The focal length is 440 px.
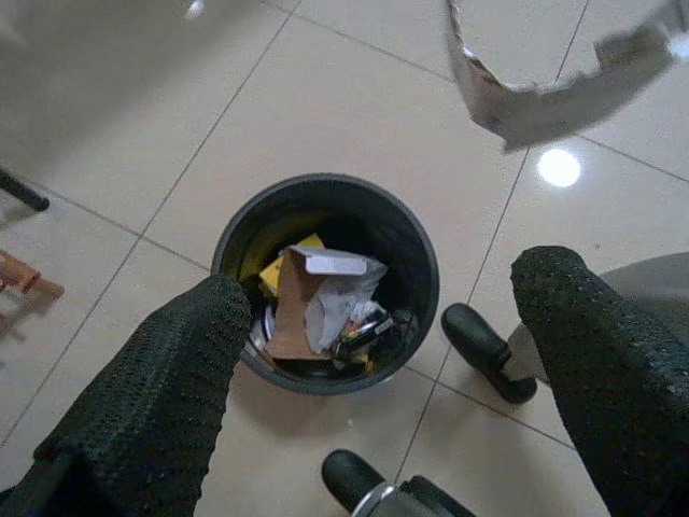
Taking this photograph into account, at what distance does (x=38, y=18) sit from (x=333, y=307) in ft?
2.854

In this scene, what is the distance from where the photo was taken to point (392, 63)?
0.874m

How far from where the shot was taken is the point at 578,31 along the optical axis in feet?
2.994

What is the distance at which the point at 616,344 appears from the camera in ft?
0.221

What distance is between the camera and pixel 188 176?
2.591ft

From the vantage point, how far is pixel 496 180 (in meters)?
0.807

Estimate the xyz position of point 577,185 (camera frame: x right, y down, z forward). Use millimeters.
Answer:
(431, -136, 815)

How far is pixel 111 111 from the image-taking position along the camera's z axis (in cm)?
83.0

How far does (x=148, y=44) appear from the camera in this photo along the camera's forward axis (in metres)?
0.869

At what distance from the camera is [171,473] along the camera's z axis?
6.6 cm

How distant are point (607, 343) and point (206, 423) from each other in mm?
69

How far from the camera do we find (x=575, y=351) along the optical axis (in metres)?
0.076

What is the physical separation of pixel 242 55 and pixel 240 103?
0.366 feet

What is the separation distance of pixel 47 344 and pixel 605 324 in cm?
82.7

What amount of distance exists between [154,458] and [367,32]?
0.965 meters

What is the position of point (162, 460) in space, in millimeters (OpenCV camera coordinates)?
(-27, 30, 63)

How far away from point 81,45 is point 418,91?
68.4 cm

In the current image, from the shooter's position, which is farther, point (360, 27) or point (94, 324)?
point (360, 27)

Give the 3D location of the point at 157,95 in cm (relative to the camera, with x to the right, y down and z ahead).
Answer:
(-37.0, -31.6, 83.9)
